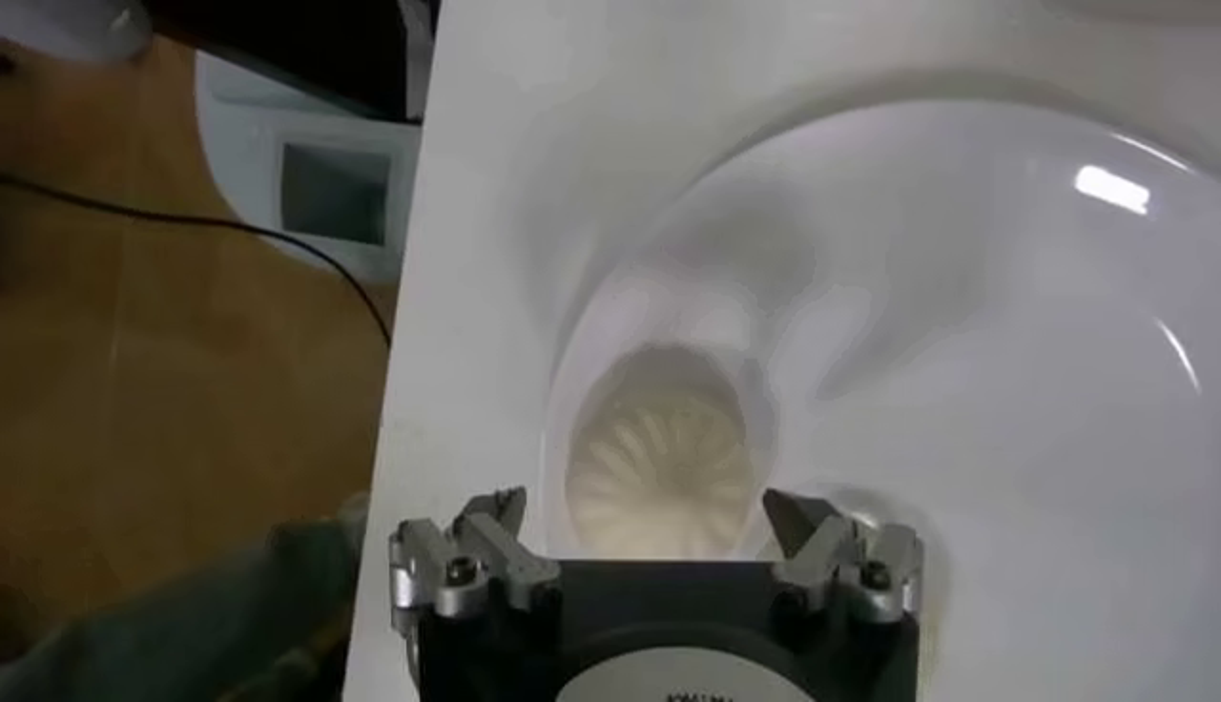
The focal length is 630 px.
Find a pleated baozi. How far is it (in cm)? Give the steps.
Pixel: (659, 456)
Endpoints: (567, 474), (750, 474)
Size in the image = 750 − 567 = 183 px
True size ≈ 7.2 cm
Depth = focal length × true size / size in the image = 630 × 7.2 / 183 = 24.8 cm
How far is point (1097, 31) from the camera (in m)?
0.253
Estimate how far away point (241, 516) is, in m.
1.208
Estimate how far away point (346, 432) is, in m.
1.160
